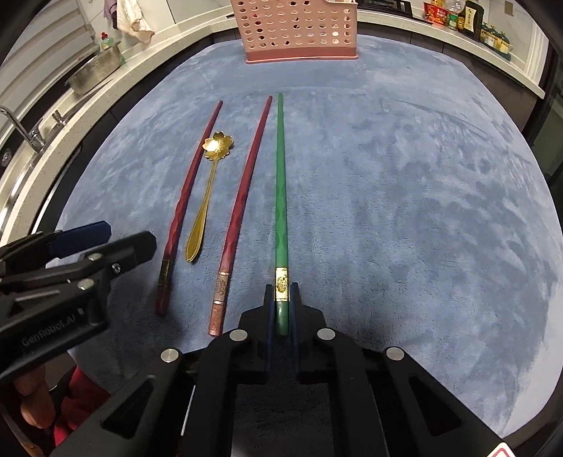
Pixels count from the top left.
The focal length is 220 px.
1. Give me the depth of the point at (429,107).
The camera is 190 millimeters from the point at (429,107).
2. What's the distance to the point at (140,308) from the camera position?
I'd estimate 133 millimeters.
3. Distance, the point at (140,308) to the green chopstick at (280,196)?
It comes to 133 millimeters.
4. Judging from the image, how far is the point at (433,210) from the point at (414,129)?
Roughly 96 millimeters.
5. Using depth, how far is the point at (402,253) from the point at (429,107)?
About 198 millimeters apart.
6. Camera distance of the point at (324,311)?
Roughly 116 millimeters.
